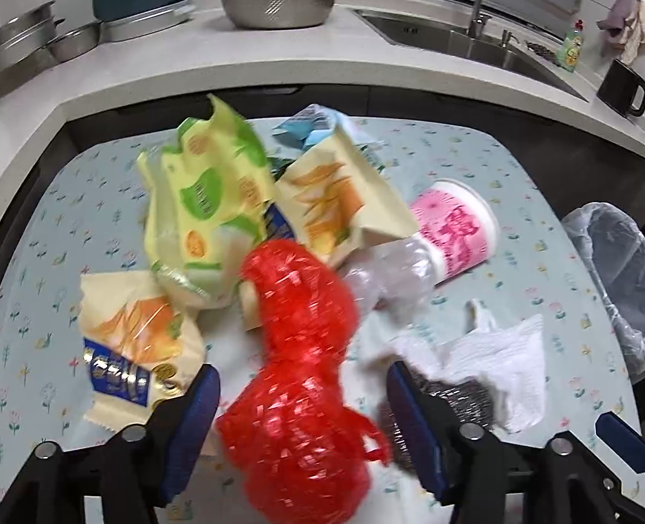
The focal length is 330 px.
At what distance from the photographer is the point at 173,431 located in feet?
0.238

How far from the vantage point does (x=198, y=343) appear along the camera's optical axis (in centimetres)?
21.0

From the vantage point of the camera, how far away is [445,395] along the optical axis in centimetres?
18.1

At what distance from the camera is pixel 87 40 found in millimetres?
532

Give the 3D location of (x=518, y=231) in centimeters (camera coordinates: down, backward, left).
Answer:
(-3.7, -31.6, -21.8)

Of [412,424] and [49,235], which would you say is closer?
[412,424]

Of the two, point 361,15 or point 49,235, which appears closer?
point 49,235

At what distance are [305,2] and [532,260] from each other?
57.3 centimetres

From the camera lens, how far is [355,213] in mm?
201

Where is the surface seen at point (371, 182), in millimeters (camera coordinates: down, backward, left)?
(-54, -215, -33)

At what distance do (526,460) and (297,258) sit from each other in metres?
0.140

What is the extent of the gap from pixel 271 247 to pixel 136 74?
1.428ft

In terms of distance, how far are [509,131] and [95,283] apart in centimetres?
69.7

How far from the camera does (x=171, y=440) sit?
6.9 centimetres

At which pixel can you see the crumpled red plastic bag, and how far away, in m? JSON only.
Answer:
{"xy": [300, 388], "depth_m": 0.148}

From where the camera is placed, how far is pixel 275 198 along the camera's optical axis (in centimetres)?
25.3

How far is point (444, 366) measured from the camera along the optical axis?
221 mm

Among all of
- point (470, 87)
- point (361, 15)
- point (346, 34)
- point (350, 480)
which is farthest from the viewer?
point (361, 15)
